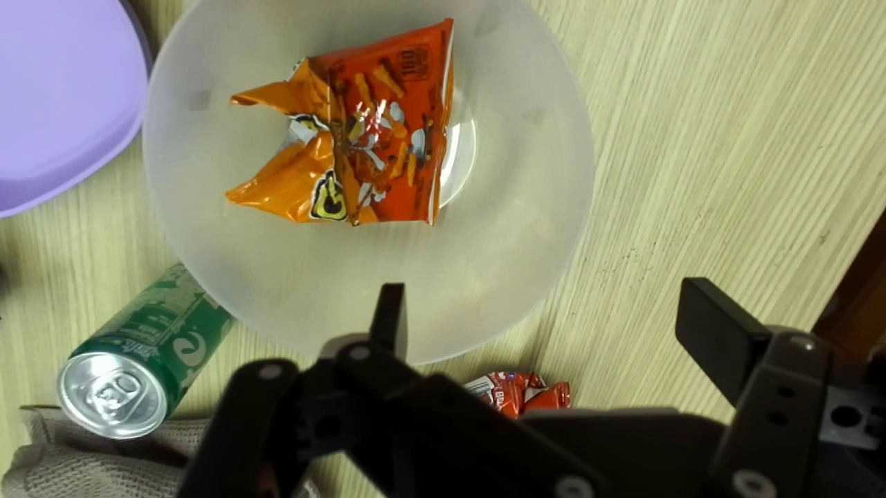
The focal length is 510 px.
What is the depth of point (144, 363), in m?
0.249
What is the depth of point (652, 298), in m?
0.352
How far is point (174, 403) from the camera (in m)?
0.264
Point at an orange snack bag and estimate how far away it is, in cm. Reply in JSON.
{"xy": [387, 131], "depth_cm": 25.8}
